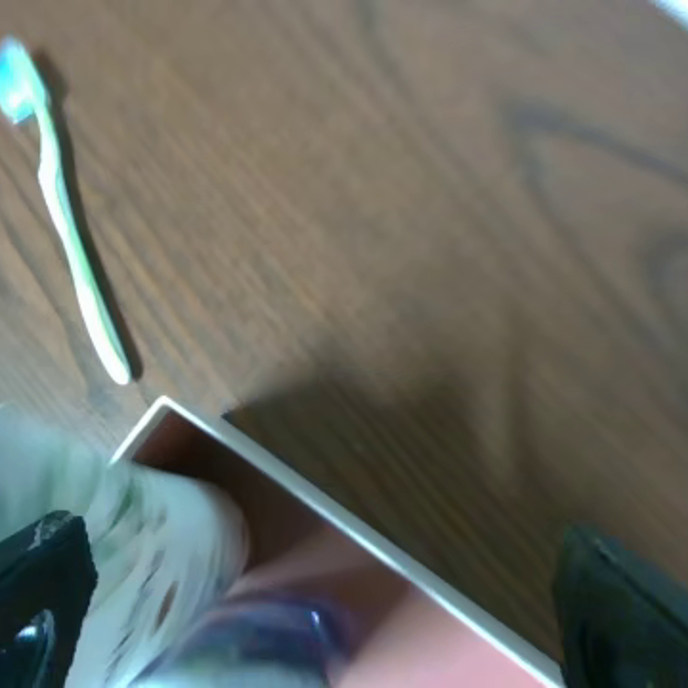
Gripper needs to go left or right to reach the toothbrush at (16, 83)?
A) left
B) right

A

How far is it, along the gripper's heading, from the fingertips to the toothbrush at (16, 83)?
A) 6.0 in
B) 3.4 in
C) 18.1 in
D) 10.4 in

D

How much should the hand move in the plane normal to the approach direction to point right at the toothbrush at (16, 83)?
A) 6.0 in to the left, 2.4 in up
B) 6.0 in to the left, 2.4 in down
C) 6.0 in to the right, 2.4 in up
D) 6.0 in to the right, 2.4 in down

A

